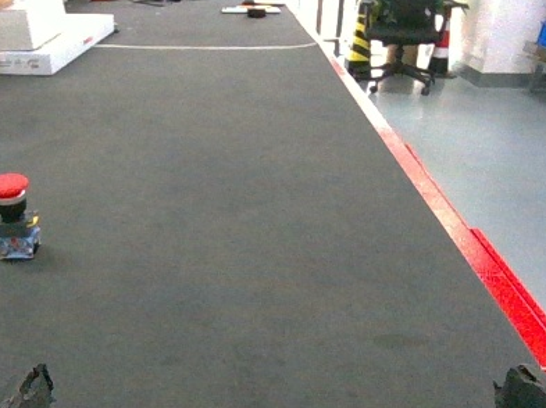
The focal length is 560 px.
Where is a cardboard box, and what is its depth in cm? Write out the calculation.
Position in the image: (24, 25)
Endpoints: (22, 2), (31, 48)
Size in pixels = sqrt((31 - 22)^2 + (48 - 2)^2) = 47 px
True size: about 9.6 cm
Depth = focal length * true size / size in pixels = 560 * 9.6 / 47 = 114.4 cm
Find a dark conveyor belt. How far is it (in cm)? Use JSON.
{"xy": [274, 349], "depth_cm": 44.0}
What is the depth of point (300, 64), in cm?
129.1
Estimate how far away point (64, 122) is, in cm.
91.9
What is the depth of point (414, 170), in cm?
76.3
